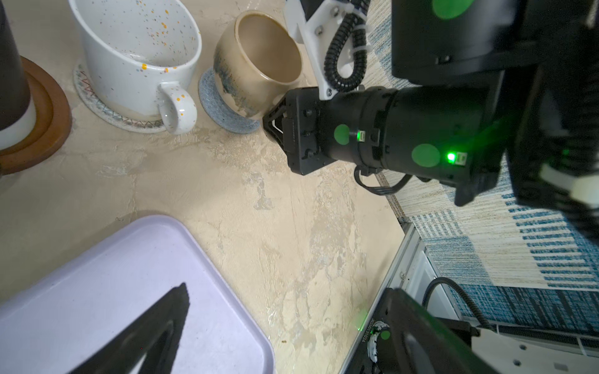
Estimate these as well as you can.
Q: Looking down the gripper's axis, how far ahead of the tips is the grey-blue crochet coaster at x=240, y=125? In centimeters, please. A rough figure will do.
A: 25
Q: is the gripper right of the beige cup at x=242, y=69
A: Yes
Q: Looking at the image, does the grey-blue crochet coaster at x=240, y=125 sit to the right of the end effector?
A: No
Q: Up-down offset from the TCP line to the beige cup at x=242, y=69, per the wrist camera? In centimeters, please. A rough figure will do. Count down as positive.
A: -9
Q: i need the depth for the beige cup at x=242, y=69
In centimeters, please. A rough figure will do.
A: 21
